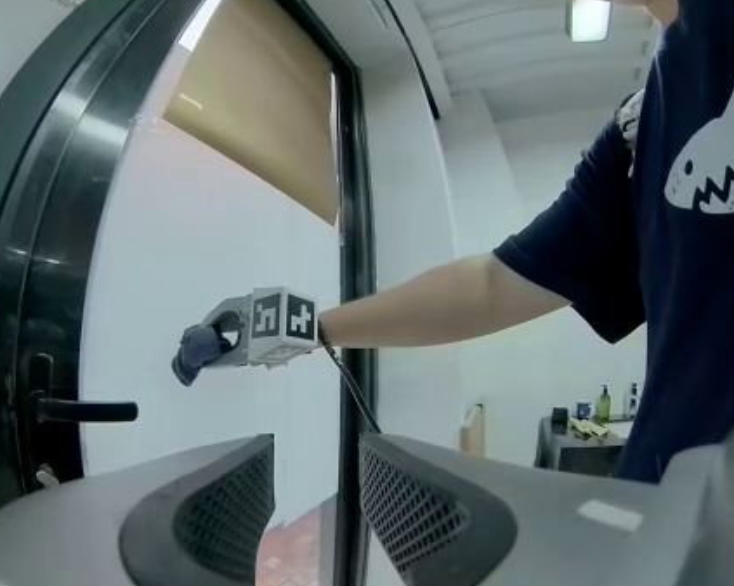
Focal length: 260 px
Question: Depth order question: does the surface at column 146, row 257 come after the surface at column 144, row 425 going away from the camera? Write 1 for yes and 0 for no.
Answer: 1

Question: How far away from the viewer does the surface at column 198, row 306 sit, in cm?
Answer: 38.4 cm

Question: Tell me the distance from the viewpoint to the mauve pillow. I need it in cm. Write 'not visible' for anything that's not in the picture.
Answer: not visible

